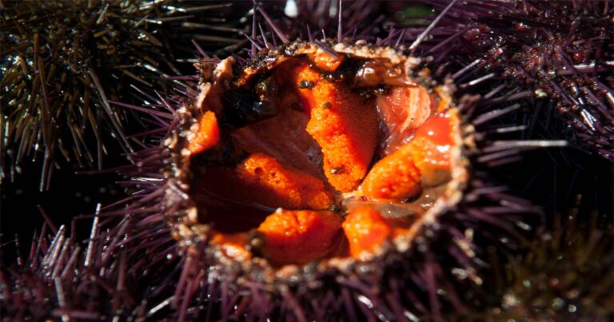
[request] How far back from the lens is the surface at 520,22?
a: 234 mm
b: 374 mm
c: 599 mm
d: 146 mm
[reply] d
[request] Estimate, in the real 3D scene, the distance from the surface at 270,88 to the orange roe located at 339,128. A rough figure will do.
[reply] 14 mm
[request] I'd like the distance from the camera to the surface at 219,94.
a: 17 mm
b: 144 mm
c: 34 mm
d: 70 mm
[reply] b
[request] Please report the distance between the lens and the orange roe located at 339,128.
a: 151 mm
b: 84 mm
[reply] a
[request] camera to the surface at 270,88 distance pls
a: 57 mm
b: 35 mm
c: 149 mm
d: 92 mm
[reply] c
